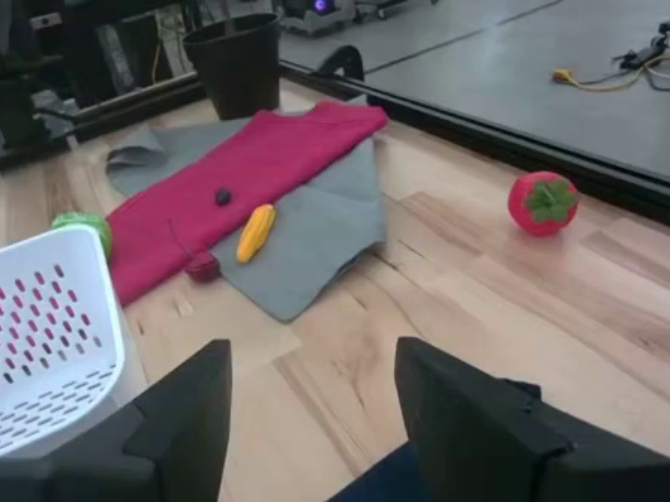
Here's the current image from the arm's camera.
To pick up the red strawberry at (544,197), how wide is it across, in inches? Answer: 1.5 in.
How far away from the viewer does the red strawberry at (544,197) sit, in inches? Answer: 11.5 in.
